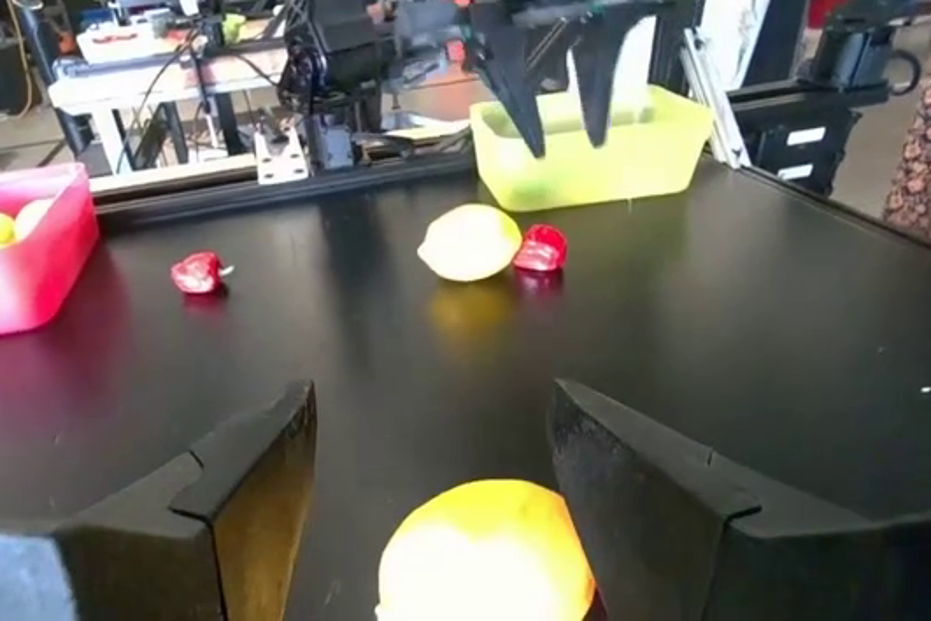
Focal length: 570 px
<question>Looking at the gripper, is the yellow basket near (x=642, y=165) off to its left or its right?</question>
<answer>Right for the yellow basket.</answer>
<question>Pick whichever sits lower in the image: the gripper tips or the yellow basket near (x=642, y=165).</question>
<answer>In the image, the gripper tips appear lower than the yellow basket near (x=642, y=165).</answer>
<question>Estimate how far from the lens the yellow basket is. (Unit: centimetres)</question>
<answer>47.4 cm, roughly.</answer>
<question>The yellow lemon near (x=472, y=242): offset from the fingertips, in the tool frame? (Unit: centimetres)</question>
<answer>Shift 4.6 cm right, 3.3 cm down and 28.1 cm forward.</answer>
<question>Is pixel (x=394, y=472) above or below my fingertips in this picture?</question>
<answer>Pixel (x=394, y=472) appears below the fingertips in the picture.</answer>
